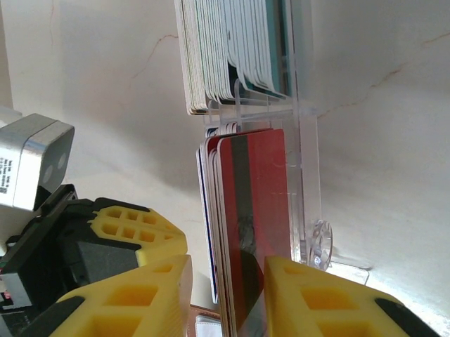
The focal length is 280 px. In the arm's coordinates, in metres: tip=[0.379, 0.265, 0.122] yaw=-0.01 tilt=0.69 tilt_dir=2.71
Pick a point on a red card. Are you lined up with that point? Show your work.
Red card: pixel (256, 211)
Going straight down, the gripper lands at: (327, 194)
Offset right in the picture ~ 0.008 m, after correcting for the viewing angle (in raw pixels, the point is left of the landing spot)
Offset up in the picture ~ 0.020 m, after correcting for the viewing angle (in raw pixels, the point is below the landing spot)
Picture right, in the arm's axes = (cos(yaw), sin(yaw)) = (cos(-0.01), sin(-0.01)) = (1.000, -0.010)
Picture up, in the arm's axes = (-sin(yaw), cos(yaw)) = (0.010, 1.000)
Move = offset right * picture right + offset up * picture up = 0.008 * (1.000, -0.010) + 0.020 * (0.010, 1.000) = (0.008, 0.020) m
Target = tip + move = (0.379, 0.265) + (0.008, 0.020) = (0.387, 0.285) m
Distance to move = sqrt(0.008**2 + 0.020**2) = 0.022 m
Lined up (within 0.02 m)? 0.022 >= 0.02, so no
